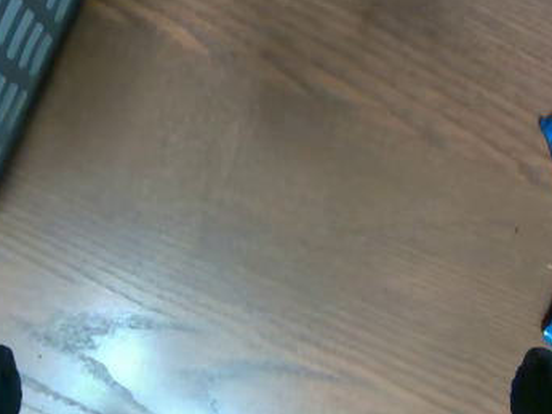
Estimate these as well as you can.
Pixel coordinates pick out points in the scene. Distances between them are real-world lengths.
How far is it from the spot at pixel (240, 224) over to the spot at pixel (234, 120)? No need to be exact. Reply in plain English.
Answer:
From the spot at pixel (240, 224) to the spot at pixel (234, 120) it is 7cm.
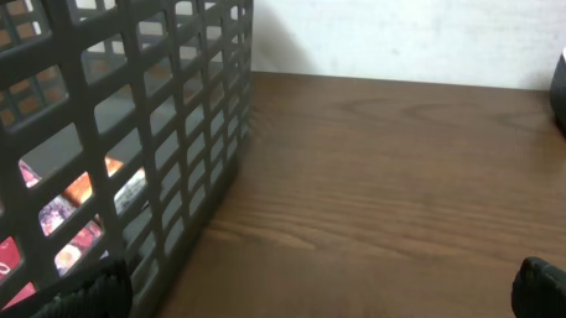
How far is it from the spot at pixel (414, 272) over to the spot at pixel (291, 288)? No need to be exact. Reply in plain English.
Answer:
From the spot at pixel (414, 272) to the spot at pixel (291, 288) it is 9cm.
